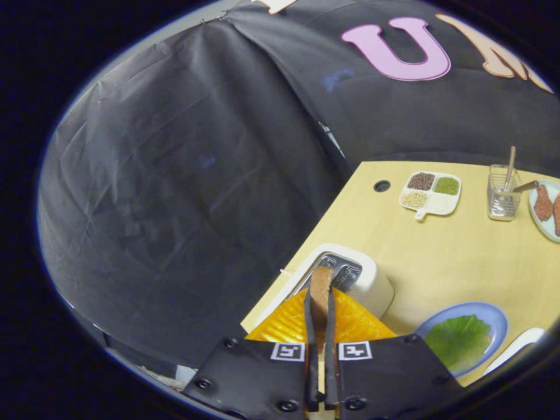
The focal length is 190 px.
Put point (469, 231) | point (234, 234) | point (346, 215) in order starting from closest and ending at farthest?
point (469, 231) < point (346, 215) < point (234, 234)

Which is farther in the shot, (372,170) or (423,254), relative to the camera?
(372,170)

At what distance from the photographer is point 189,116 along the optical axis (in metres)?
0.532

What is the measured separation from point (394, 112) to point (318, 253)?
0.560 meters

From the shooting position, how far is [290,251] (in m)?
0.818

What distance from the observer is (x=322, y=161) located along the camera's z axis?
76.7cm

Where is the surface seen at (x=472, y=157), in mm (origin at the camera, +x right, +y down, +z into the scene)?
(604, -215, 358)

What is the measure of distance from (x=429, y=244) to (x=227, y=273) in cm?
69.6

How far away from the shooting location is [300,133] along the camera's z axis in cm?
68.9

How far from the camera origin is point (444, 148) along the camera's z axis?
1.407ft

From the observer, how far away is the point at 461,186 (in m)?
0.327

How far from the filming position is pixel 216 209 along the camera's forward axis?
652mm

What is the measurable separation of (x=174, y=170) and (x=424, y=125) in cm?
82.3

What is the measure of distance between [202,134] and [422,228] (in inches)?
28.38

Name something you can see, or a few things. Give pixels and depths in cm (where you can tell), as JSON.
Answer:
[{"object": "white toaster", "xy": [374, 286], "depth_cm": 20.3}, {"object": "white tray", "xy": [518, 346]}, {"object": "green leaf", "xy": [459, 339]}, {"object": "blue plate", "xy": [495, 318]}, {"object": "wooden table", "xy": [457, 256], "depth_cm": 24.0}]

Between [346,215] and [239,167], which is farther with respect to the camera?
[239,167]

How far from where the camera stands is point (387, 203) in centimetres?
46.0

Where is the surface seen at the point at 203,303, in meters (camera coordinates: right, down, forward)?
(-0.350, 0.436, 0.681)
